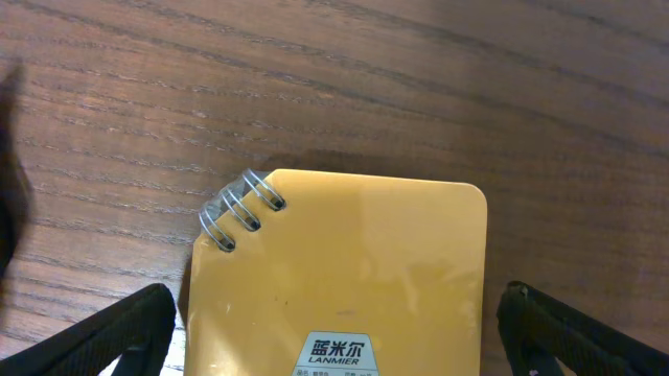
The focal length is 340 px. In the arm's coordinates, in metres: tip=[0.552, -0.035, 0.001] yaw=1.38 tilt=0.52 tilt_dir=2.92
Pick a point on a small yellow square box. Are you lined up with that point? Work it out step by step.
Small yellow square box: at (345, 282)
Spot straight below the gripper: (330, 310)
Offset right in the picture: about 0.004 m
Offset up in the picture: about 0.009 m
Picture right, in the arm's axes = (cos(yaw), sin(yaw)) = (cos(1.38), sin(1.38)) = (0.190, 0.982)
Picture up, in the arm's axes = (-sin(yaw), cos(yaw)) = (-0.982, 0.190)
Move = offset right * picture right + offset up * picture up = 0.004 * (0.190, 0.982) + 0.009 * (-0.982, 0.190) = (-0.008, 0.006) m
Target = tip + move = (0.552, -0.035) + (-0.008, 0.006) = (0.544, -0.029) m
Distance to move = sqrt((-0.008)^2 + 0.006^2) = 0.010 m
Lined up (within 0.02 m)? 0.010 < 0.02, so yes
